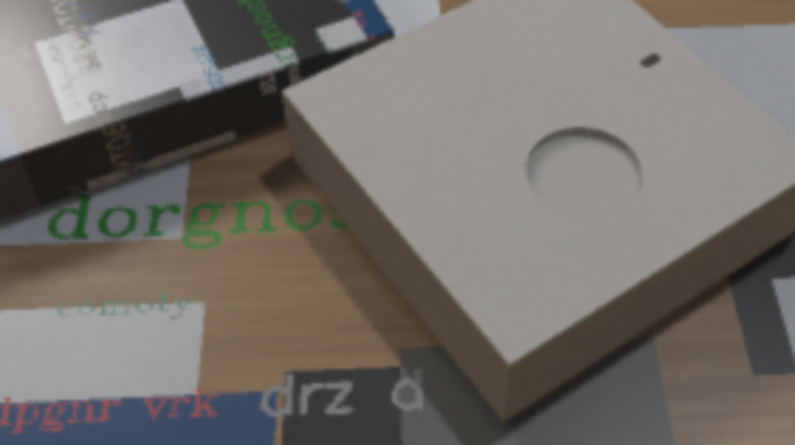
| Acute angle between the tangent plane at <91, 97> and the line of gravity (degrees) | 90 |
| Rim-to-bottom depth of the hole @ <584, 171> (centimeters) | 0.4 |
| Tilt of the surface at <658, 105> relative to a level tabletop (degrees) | 0 |
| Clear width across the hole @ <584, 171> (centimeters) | 4.2 |
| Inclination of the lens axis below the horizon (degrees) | 54 |
